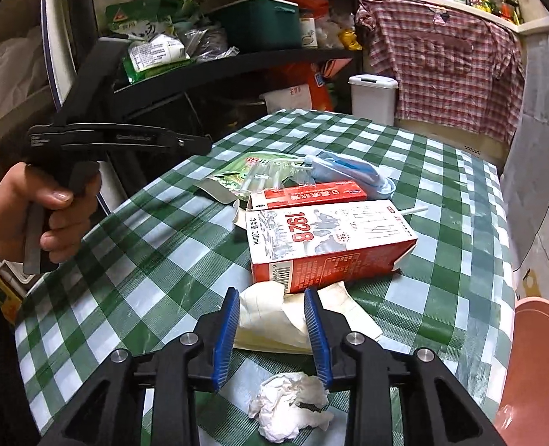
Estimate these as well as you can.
From the camera, how far is the point at (221, 272)?
a. 79.4 cm
b. 38.9 cm
c. 19.1 cm
d. 9.3 cm
c
The point at (221, 272) from the point at (282, 98), distance?
a. 84.4 cm
b. 59.5 cm
c. 170.1 cm
d. 119.8 cm
b
Would you say the point at (235, 250) sits under 29 cm away from the camera?
a. Yes
b. No
a
